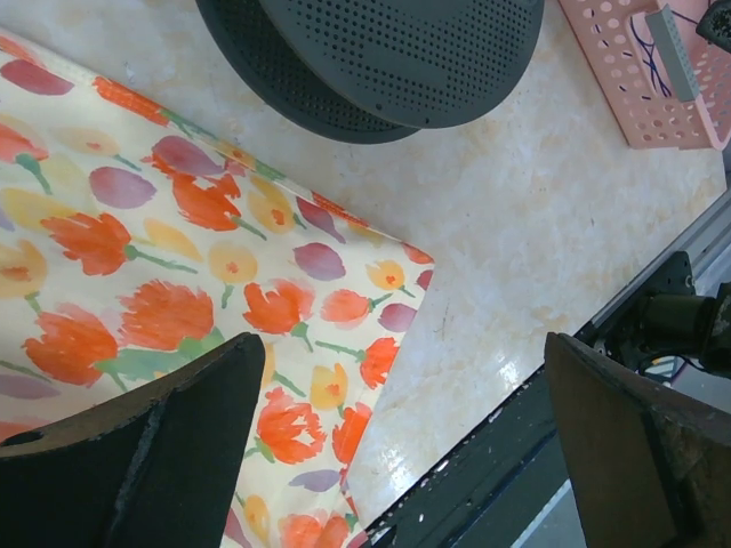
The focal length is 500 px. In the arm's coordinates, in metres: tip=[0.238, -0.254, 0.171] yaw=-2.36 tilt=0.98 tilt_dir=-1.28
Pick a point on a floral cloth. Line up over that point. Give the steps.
Floral cloth: pixel (117, 244)
Where the gripper would land: (246, 299)
Error right in the image ≈ -0.061 m
Error up in the image ≈ 0.029 m
Image right, in the arm's axes = (cos(yaw), sin(yaw)) = (cos(-2.36), sin(-2.36)) = (-0.710, -0.704)
Image up, in the arm's axes = (-sin(yaw), cos(yaw)) = (0.704, -0.710)
Move = error right · image right + error up · image up = -0.061 · (-0.710, -0.704) + 0.029 · (0.704, -0.710) = (0.064, 0.022) m
Goal = tip + move = (0.238, -0.254) + (0.064, 0.022) = (0.302, -0.232) m
Length of the move = √(0.064² + 0.022²) = 0.068 m
Already lined up (within 0.02 m)? 0.068 ≥ 0.02, so no
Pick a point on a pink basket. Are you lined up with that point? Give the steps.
Pink basket: pixel (661, 120)
Where the gripper would land: (246, 299)
Error right in the image ≈ 0.358 m
Error up in the image ≈ 0.143 m
Image right, in the arm's axes = (cos(yaw), sin(yaw)) = (cos(-2.36), sin(-2.36)) = (-0.710, -0.704)
Image up, in the arm's axes = (-sin(yaw), cos(yaw)) = (0.704, -0.710)
Move = error right · image right + error up · image up = 0.358 · (-0.710, -0.704) + 0.143 · (0.704, -0.710) = (-0.154, -0.354) m
Goal = tip + move = (0.238, -0.254) + (-0.154, -0.354) = (0.084, -0.608) m
Length of the move = √((-0.154)² + (-0.354)²) = 0.386 m
Lined up (within 0.02 m)? 0.386 ≥ 0.02, so no
